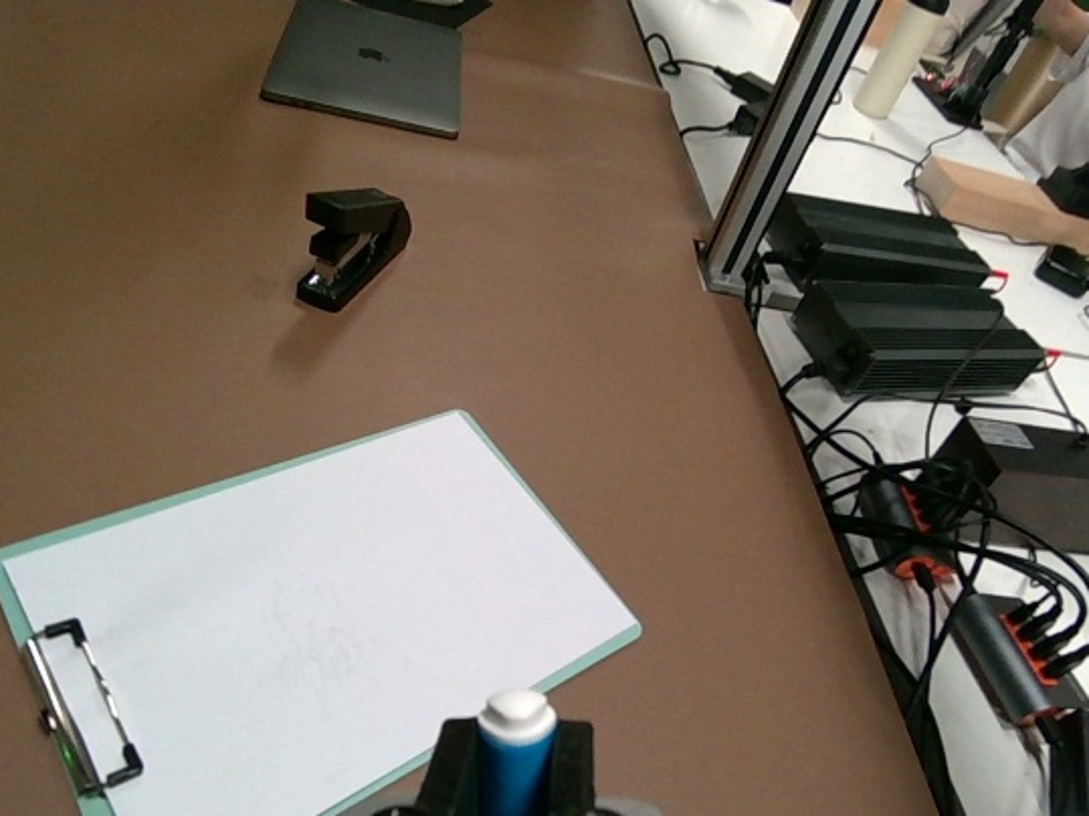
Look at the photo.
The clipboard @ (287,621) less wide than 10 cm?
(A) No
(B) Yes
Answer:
A
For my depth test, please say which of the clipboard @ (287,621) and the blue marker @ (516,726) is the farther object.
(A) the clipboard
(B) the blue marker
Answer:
A
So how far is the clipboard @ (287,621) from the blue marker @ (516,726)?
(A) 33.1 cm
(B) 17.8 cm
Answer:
A
